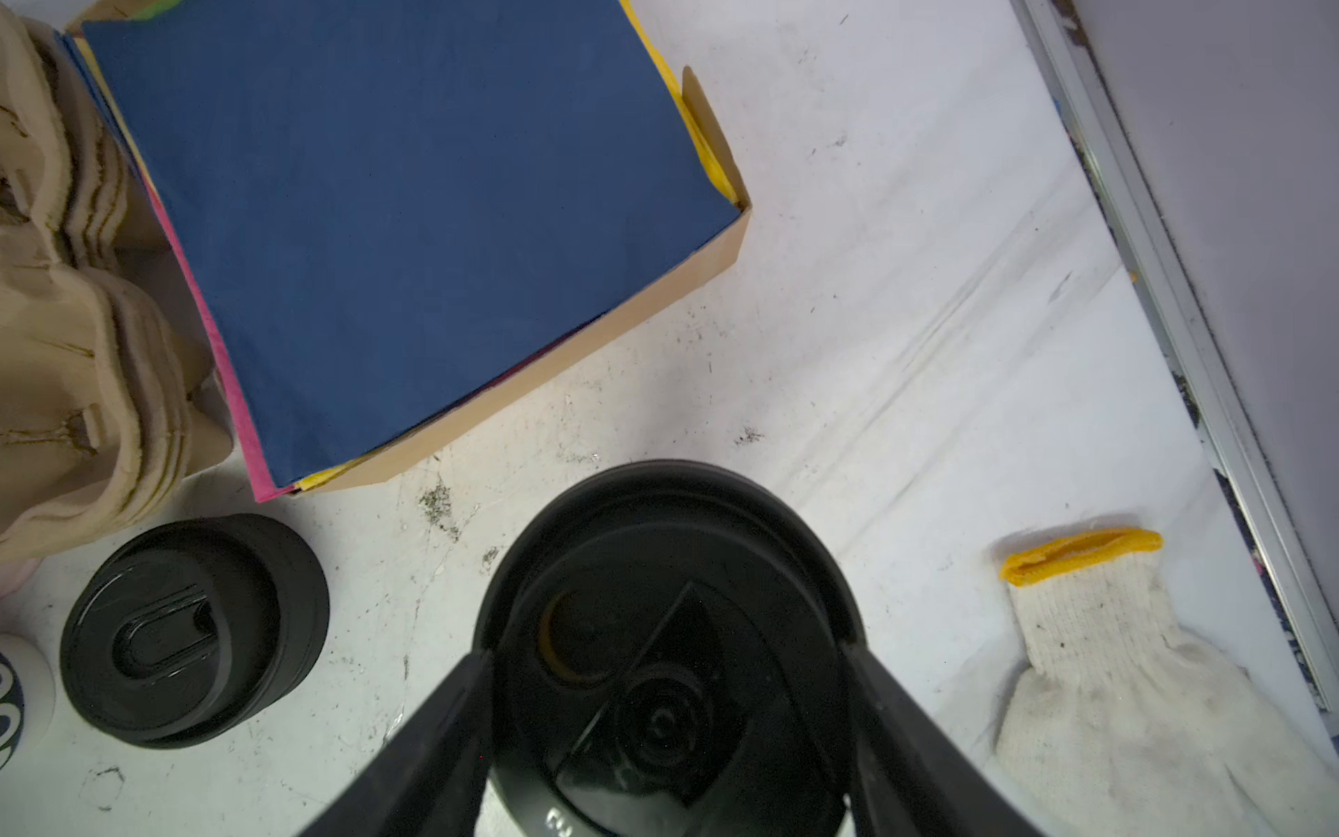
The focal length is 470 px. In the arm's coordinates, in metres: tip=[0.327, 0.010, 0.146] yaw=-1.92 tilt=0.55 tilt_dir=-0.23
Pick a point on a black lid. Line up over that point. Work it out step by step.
Black lid: at (667, 653)
Spot straight below the gripper: (664, 676)
Gap right in the picture ≈ 0.001 m
Gap up in the picture ≈ 0.007 m
Picture right, in the arm's axes = (cos(yaw), sin(yaw)) = (cos(-1.92), sin(-1.92)) = (-0.342, -0.940)
Picture up, in the arm's axes = (-sin(yaw), cos(yaw)) = (0.940, -0.342)
Move = gap right · picture right + gap up · picture up = 0.001 · (-0.342, -0.940) + 0.007 · (0.940, -0.342) = (0.006, -0.003) m
Target = tip + move = (0.327, 0.010) + (0.006, -0.003) = (0.333, 0.007) m
Distance to move = √(0.006² + (-0.003)²) = 0.007 m
Lined up already (within 0.02 m)? 0.007 < 0.02, so yes
